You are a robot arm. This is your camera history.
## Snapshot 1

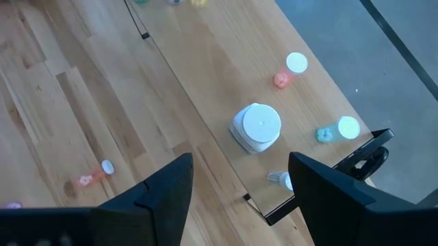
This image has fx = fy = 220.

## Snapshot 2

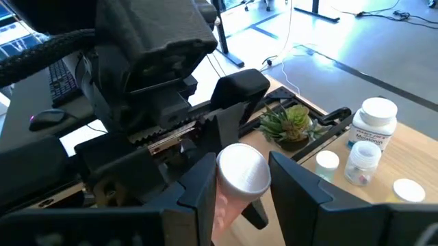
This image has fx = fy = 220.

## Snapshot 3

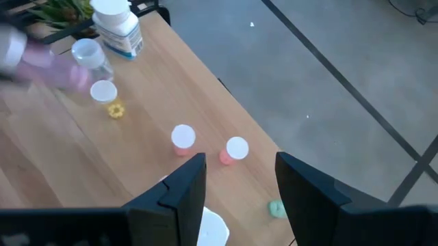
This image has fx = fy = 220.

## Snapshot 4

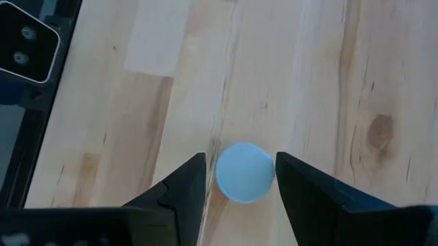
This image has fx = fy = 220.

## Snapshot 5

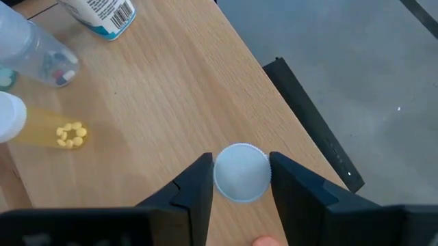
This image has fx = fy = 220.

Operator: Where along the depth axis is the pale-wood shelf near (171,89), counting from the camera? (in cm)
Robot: 17.7cm
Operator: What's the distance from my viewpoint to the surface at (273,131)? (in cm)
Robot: 16.6cm
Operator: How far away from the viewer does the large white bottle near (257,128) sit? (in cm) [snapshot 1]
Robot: 21.9cm
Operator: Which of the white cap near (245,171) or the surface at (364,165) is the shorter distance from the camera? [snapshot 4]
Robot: the white cap near (245,171)
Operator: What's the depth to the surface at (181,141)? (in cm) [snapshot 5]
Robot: 16.8cm
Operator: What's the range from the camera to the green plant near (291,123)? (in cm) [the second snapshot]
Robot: 47.8cm
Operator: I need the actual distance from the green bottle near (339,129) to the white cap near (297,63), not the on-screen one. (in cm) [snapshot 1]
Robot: 9.2cm
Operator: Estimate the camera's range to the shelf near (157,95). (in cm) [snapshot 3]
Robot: 32.3cm
